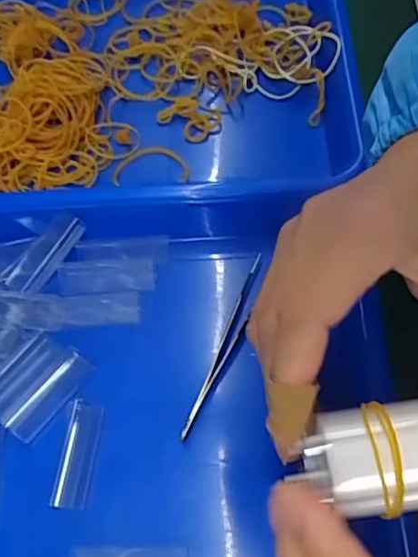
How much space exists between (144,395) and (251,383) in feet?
0.196

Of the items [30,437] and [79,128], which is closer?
[30,437]

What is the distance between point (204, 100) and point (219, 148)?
4.5 cm

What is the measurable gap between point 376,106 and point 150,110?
0.539 ft

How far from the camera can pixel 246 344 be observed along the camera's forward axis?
0.294 m

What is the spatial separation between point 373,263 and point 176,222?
161 millimetres

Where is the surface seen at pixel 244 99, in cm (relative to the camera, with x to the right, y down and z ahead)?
(2.5, -11.7, 38.4)

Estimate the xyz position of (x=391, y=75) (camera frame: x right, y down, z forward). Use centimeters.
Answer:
(8.5, -9.2, 26.5)

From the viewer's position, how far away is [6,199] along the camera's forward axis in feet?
1.067

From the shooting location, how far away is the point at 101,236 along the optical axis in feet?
1.100

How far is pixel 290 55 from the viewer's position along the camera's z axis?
0.396 metres

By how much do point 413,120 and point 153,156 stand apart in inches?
6.66

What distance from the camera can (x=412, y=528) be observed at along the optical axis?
0.181m

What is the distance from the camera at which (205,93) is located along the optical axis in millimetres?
393

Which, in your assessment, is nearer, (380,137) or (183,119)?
(380,137)

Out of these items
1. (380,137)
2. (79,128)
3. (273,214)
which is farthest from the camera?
(79,128)

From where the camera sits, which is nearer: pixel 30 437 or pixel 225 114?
pixel 30 437

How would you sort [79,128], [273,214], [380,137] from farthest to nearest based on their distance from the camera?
1. [79,128]
2. [273,214]
3. [380,137]

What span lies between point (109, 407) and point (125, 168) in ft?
0.508

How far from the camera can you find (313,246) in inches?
7.94

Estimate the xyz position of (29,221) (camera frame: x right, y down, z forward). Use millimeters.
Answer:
(-101, -30, 322)

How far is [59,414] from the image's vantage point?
0.288 m

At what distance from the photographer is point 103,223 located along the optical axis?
329mm
